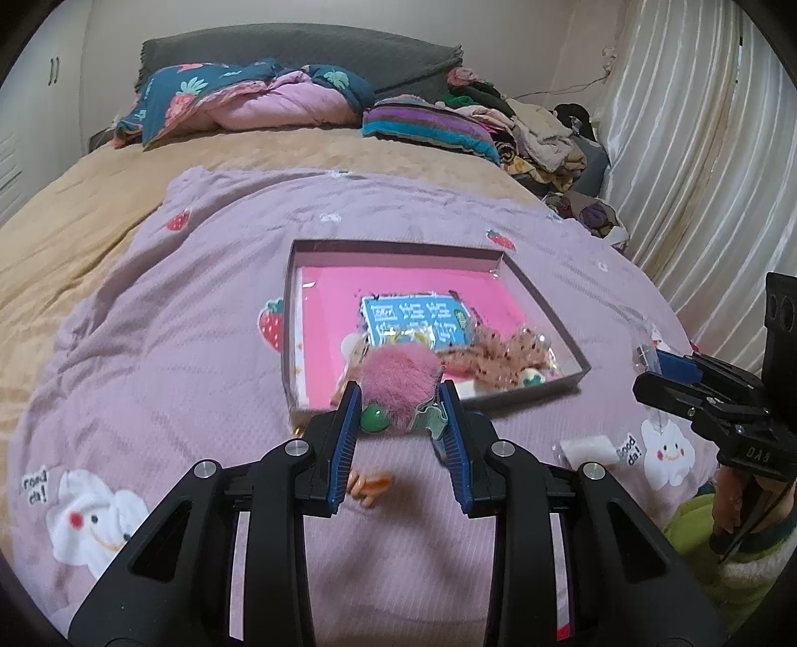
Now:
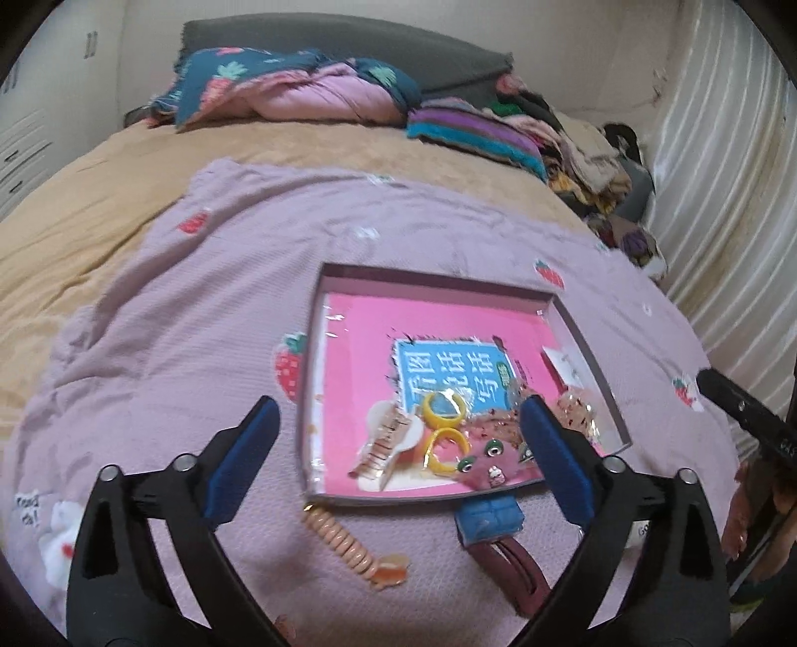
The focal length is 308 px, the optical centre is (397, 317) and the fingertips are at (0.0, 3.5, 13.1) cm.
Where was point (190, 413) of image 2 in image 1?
[188, 371]
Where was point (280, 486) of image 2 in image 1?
[271, 420]
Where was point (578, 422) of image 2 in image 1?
[532, 349]
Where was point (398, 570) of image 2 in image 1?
[383, 482]
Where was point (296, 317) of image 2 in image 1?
[275, 286]
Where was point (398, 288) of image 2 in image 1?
[361, 257]
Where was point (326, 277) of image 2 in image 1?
[297, 253]
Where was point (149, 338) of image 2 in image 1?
[147, 317]
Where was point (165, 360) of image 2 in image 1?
[162, 333]
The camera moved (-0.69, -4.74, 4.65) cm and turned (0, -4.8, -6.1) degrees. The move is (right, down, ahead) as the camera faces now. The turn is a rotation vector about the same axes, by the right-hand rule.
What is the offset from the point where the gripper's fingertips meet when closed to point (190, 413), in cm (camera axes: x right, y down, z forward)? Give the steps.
Same point in image 1: (188, 371)
Lens distortion: too large to triangulate
Depth ≈ 19.4 cm
Right of the camera ≈ -16.5 cm
Down from the camera ≈ 7.6 cm
From the fingertips = (right, down, depth) - fingertips = (-16.5, 7.6, 19.4) - (0.0, 3.5, 13.1) = (-16.5, 4.1, 6.3) cm
Between the fingers? no
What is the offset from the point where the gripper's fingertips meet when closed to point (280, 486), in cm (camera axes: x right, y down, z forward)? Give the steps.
Same point in image 1: (271, 420)
Lens distortion: too large to triangulate
Depth ≈ 17.9 cm
Right of the camera ≈ -8.2 cm
Down from the camera ≈ 11.8 cm
From the fingertips = (right, down, depth) - fingertips = (-8.2, 11.8, 17.9) - (0.0, 3.5, 13.1) = (-8.2, 8.3, 4.8) cm
Between the fingers? no
